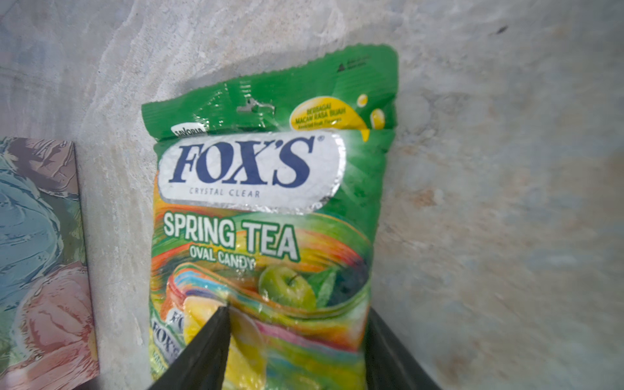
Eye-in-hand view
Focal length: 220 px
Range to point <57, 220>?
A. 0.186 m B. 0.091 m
A. 0.186 m
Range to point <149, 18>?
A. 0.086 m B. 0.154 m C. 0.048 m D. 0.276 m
B. 0.154 m
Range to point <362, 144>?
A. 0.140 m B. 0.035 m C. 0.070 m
C. 0.070 m
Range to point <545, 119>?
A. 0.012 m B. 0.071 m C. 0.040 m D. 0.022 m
B. 0.071 m
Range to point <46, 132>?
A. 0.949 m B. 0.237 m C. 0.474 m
B. 0.237 m
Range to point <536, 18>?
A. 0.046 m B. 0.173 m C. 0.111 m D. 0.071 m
D. 0.071 m
